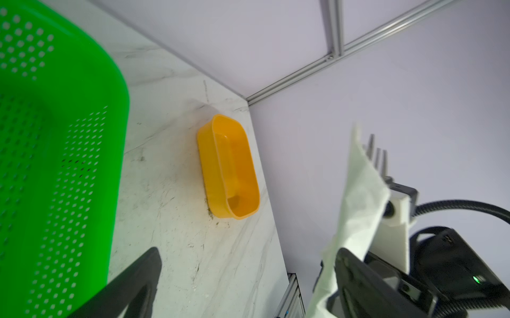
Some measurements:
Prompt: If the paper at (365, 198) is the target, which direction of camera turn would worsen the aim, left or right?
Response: Left

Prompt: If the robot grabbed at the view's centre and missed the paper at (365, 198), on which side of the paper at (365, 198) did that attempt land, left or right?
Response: Left

